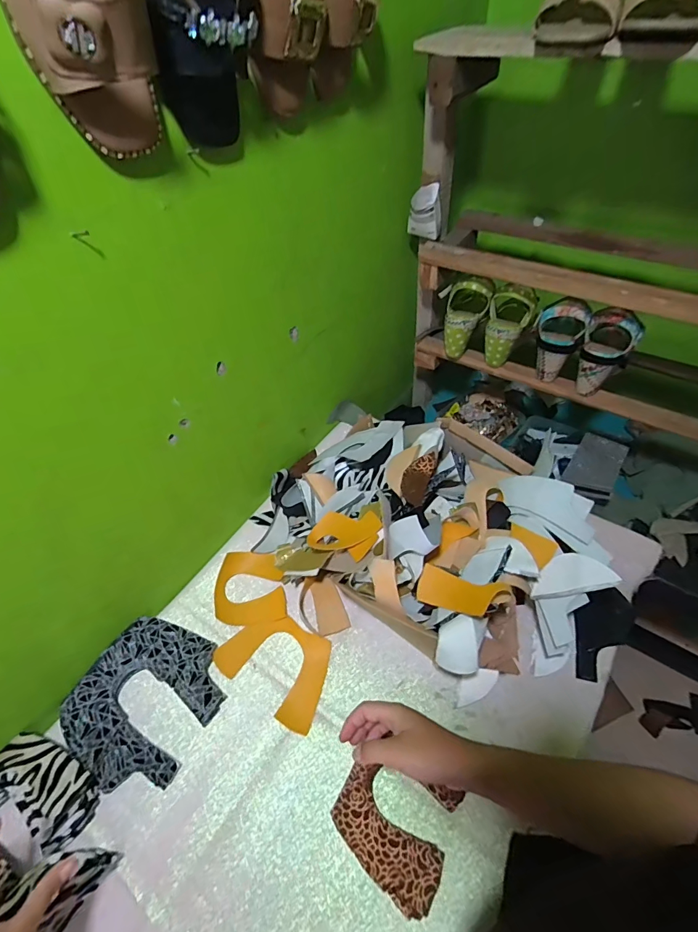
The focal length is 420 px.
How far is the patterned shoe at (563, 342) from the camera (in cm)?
75.6
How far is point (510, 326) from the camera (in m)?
0.74
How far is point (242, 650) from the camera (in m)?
0.61
